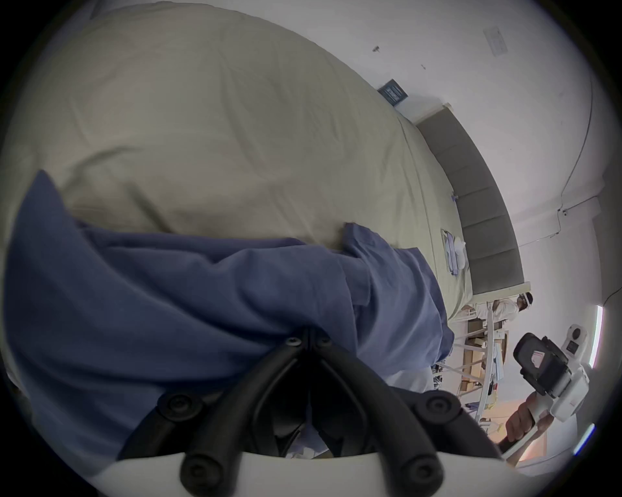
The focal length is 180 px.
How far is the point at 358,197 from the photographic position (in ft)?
0.738

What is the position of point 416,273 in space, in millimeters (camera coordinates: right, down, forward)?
(121, 29, 190)

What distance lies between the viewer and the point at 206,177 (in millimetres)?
113

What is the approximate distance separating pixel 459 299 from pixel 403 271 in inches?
22.51

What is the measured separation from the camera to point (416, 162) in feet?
1.685

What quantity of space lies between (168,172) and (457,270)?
2.624 feet

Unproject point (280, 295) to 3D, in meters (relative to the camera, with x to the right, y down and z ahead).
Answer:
(-0.018, 0.028, 0.104)

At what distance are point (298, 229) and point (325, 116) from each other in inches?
8.15

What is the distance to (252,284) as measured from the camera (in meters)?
0.100

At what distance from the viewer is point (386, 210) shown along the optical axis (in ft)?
0.882

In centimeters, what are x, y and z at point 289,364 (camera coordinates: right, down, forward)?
(-1.0, 5.3, 7.4)

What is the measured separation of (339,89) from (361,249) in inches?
15.86

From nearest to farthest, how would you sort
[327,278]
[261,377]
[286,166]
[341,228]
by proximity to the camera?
[261,377]
[327,278]
[286,166]
[341,228]

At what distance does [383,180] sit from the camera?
0.293m

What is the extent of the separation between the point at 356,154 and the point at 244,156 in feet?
0.622

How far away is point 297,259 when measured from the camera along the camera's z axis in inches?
4.58

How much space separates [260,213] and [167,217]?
6.7 cm

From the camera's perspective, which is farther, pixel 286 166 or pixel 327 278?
pixel 286 166

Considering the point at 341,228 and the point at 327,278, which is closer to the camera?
the point at 327,278

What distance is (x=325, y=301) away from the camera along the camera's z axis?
0.113 m

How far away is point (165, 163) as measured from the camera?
3.71 inches

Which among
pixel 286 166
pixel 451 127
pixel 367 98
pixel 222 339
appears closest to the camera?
pixel 222 339

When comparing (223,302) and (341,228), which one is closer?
(223,302)
